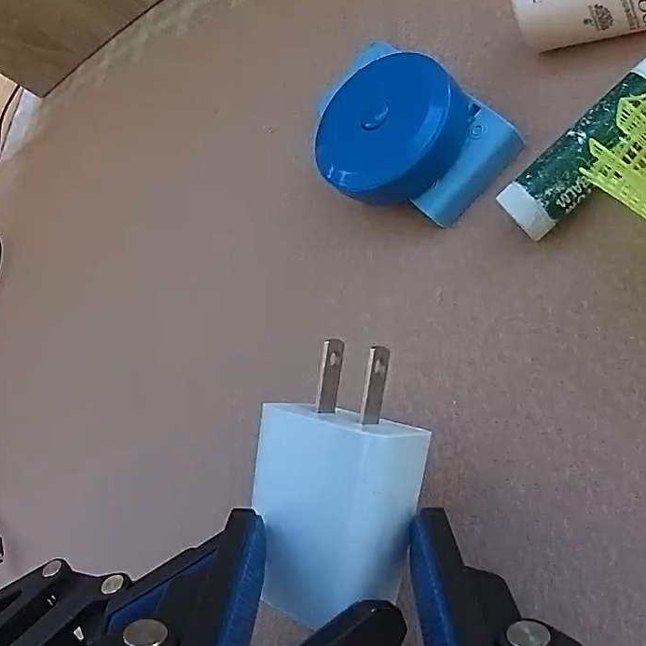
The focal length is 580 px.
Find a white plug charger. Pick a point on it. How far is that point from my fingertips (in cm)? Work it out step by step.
Where the fingertips would meet: pixel (338, 537), depth ≈ 12.9 cm
White plug charger: pixel (339, 477), depth ≈ 11.3 cm
Forward = object depth − fingertip depth = 11.3 − 12.9 = -1.6 cm
Right of the fingertips ≈ 0.0 cm
Down from the fingertips ≈ -1.7 cm
Distance = √(forward² + right² + down²) = √((-1.6)² + 0.0² + (-1.7)²) = 2.3 cm
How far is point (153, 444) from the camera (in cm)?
22.9
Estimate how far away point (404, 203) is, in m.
0.171
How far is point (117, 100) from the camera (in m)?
0.317
